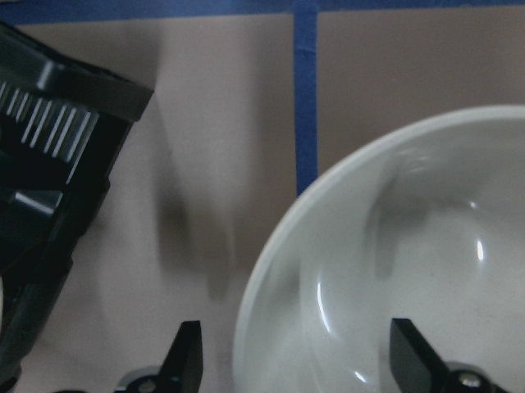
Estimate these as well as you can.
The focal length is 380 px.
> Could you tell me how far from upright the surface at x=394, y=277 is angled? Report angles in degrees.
87 deg
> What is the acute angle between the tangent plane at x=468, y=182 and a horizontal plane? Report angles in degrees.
51 deg
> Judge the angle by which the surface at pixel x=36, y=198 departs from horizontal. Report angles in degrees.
30 deg
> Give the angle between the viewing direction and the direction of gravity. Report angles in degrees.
12 deg
